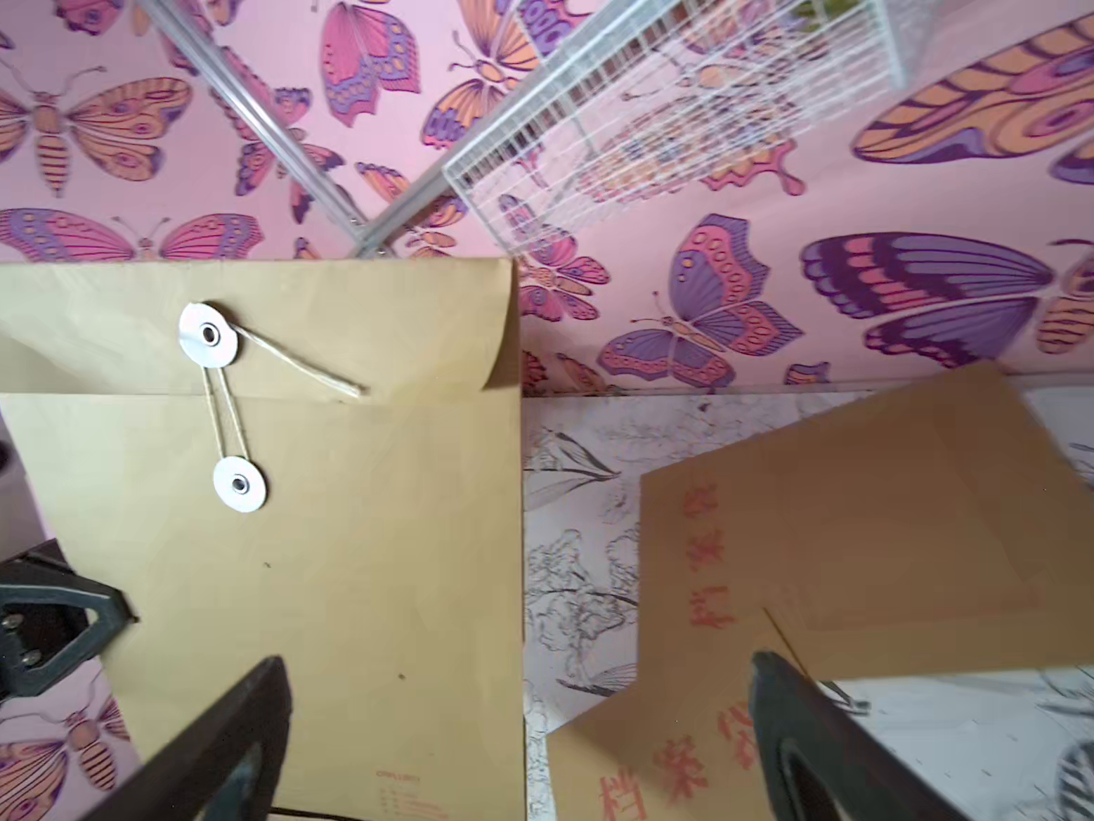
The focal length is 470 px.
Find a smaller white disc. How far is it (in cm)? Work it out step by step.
Location: (240, 484)
Opposite edges: (216, 466), (263, 502)
Apparent span = √((263 − 216)² + (502 − 466)²) = 59 px
Real span ≈ 2.5 cm
Depth = focal length × real span / apparent span = 470 × 2.5 / 59 = 19.9 cm
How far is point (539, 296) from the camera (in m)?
0.721
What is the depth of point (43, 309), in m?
0.188
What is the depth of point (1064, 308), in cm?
36.1
